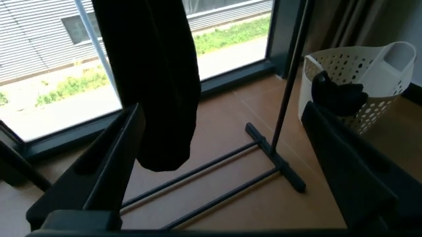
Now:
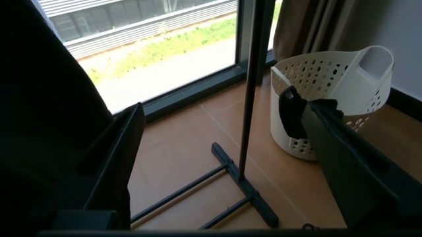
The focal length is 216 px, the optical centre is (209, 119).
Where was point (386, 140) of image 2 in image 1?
[404, 129]
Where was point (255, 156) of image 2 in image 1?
[283, 136]
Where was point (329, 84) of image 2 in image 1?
[354, 77]
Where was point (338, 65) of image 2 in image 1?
[364, 59]
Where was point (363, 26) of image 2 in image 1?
[389, 26]
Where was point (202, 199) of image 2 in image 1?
[238, 167]
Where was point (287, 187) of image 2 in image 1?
[313, 162]
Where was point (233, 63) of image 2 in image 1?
[263, 58]
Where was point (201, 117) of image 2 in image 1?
[233, 102]
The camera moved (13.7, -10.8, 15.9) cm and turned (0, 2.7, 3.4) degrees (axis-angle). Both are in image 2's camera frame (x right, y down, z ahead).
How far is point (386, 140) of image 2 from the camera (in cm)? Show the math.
Same point in image 1: (404, 129)
Lens distortion: small
Without the rotation = (404, 129) rotated by (0, -2.7, -3.4) degrees = (387, 118)
Shift in y = 118 - 140 = -22 px
Pixels from centre = 118 - 119 = -1 px
Depth = (focal length × move down - pixels from centre × move ahead) / shift = (216 × (-10.8) - (-1) × 15.9) / (-22) = (-2332.8 - (-15.9)) / (-22) = -2316.9 / (-22) = 105.3 cm
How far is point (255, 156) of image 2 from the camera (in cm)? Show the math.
Same point in image 1: (283, 136)
Lens distortion: small
Without the rotation = (283, 136) rotated by (0, -2.7, -3.4) degrees = (273, 132)
Shift in y = 132 - 156 = -24 px
Pixels from centre = 132 - 119 = 13 px
Depth = (focal length × move down - pixels from centre × move ahead) / shift = (216 × (-10.8) - 13 × 15.9) / (-24) = (-2332.8 - 206.7) / (-24) = -2539.5 / (-24) = 105.8 cm
